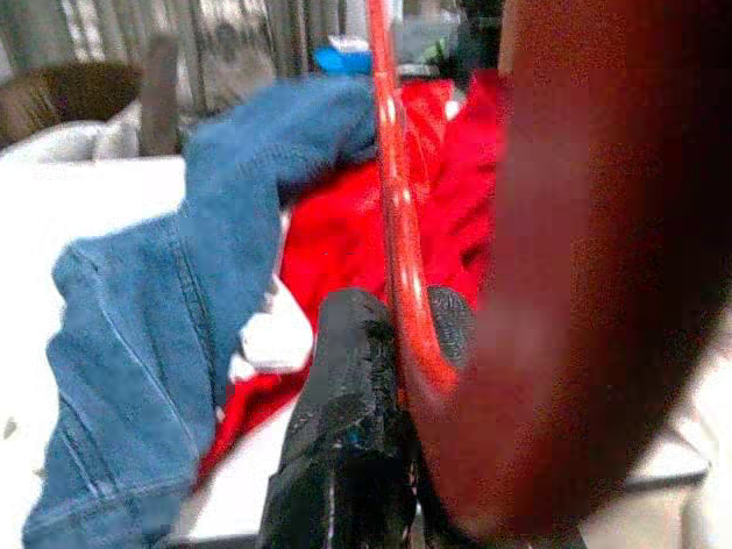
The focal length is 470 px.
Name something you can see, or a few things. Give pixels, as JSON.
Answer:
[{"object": "red hanger", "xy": [389, 191]}]

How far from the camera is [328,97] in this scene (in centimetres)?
39.5

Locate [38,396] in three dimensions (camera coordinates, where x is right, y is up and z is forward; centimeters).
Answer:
(-22.1, -8.2, 31.5)

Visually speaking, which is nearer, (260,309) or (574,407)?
(574,407)

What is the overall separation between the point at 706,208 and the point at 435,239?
0.288 meters

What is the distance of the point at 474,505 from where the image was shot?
6.5cm

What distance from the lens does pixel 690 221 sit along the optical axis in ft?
0.199

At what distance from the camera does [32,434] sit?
0.941 feet

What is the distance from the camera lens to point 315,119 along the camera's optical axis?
0.380m

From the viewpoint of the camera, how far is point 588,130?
0.062 meters

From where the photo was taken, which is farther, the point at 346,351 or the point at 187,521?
the point at 187,521

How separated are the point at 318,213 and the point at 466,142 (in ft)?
0.508

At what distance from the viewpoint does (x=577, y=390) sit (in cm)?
6.3

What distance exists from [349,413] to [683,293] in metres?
0.047

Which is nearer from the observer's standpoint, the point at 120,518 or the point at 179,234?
the point at 120,518

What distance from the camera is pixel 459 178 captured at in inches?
15.39

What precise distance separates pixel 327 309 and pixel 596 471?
0.049m

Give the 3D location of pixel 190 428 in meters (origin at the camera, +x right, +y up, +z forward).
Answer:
(-0.093, -0.082, 0.247)
